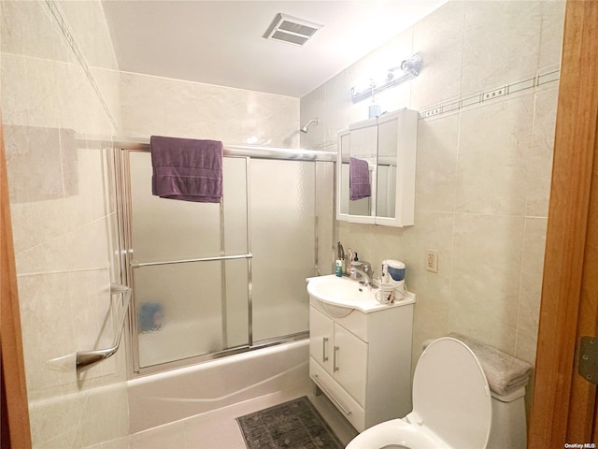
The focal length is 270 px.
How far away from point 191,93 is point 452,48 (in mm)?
2077

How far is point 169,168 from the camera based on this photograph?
171 centimetres

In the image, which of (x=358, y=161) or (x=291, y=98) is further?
(x=291, y=98)

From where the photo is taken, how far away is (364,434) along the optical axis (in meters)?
1.20

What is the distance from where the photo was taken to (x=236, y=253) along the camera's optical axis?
7.30 feet

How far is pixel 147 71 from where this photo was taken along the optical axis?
2.25 m

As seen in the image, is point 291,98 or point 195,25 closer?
point 195,25

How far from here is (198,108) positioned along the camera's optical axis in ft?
8.21

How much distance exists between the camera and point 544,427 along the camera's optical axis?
71cm

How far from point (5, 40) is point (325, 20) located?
1.58 meters

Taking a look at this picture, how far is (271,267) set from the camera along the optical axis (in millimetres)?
2373

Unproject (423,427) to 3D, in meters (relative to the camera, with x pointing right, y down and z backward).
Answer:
(0.56, 0.91, -1.24)

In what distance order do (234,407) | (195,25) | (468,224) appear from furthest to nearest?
1. (234,407)
2. (195,25)
3. (468,224)

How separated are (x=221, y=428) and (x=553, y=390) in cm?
189

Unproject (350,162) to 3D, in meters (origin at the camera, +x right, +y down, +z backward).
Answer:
(0.38, -0.46, -2.03)

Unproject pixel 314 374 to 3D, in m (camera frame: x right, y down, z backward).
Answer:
(0.11, 1.08, -1.96)

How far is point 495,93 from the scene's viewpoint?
1.21 m

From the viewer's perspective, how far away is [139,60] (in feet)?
6.74

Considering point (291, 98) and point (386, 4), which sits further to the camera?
point (291, 98)

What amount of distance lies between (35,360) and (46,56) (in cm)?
62

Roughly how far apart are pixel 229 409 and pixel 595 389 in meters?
2.07

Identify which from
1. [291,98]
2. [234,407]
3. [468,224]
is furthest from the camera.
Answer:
[291,98]

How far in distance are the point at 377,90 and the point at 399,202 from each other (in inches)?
32.1
